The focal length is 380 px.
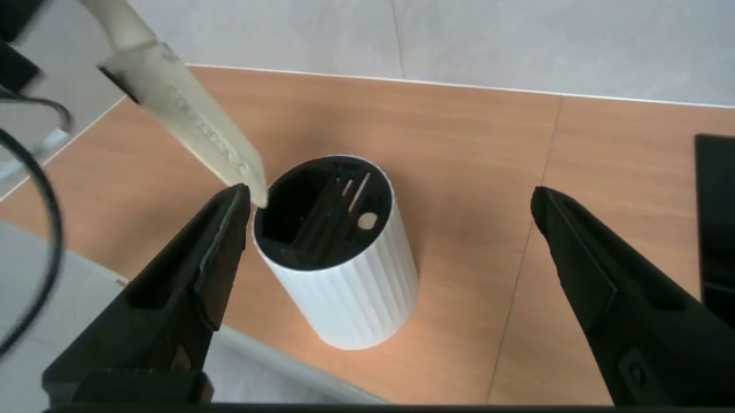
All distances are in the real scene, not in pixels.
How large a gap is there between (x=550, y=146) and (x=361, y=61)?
429 millimetres

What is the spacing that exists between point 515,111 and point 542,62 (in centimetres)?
9.3

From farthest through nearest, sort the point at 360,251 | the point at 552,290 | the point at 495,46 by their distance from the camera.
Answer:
the point at 495,46, the point at 552,290, the point at 360,251

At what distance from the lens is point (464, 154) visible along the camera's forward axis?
0.674 metres

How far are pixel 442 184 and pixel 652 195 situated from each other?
1.005ft

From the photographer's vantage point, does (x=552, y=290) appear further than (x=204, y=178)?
No

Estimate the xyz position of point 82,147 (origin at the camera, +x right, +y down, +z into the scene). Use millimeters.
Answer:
(-736, -157, 971)

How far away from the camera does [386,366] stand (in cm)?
46.7

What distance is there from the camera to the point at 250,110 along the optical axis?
912 millimetres

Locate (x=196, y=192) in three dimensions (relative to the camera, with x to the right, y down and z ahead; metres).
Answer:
(-0.352, -0.032, 0.789)

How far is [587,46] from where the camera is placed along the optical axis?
588mm

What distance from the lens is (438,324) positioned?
48.8 centimetres

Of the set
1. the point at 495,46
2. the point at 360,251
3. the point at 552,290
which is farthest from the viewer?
the point at 495,46

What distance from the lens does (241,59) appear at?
38.85 inches

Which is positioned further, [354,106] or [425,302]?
[354,106]

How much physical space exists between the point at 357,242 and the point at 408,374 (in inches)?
8.12

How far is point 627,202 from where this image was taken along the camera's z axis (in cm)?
54.4

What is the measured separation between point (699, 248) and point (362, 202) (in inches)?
17.46

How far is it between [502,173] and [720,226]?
0.942 feet

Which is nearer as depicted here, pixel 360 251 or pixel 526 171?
pixel 360 251

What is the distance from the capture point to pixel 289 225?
402mm

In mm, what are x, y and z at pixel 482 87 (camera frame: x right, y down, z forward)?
(232, -235, 730)

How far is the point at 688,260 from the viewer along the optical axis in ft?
1.544
